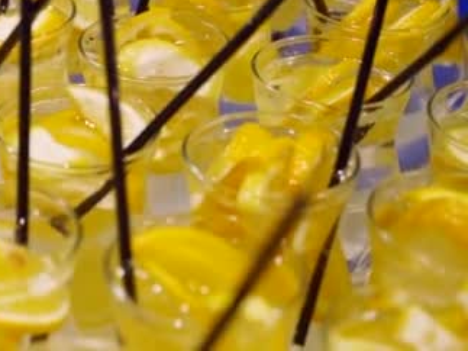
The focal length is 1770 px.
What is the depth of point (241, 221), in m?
0.65
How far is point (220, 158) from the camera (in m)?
0.68
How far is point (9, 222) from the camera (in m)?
0.65
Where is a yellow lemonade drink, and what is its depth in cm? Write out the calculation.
Position in the image: (78, 174)
Edge pixels: (61, 87), (107, 325)
Apparent size = sqrt((107 - 61)**2 + (325 - 87)**2) = 242 px
Actual size ~ 9.5 cm
Depth = focal length * actual size / apparent size = 1770 * 9.5 / 242 = 69.5 cm
